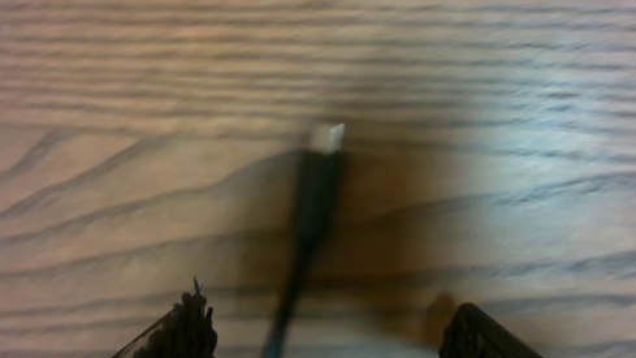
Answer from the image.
Operator: Which is farther out, the point at [22, 130] or the point at [284, 42]?
Robot: point at [22, 130]
Operator: What distance is the point at [610, 16] from the camera at in inches? Round it. Leave out the unit.
Robot: 4
Operator: Depth to the point at [167, 111], please. I need it in inches. Round it. Leave out the unit.
Robot: 5
Operator: How far is the point at [461, 165] from where the picture was taken in inches? Round it. Leave out the unit.
Robot: 4
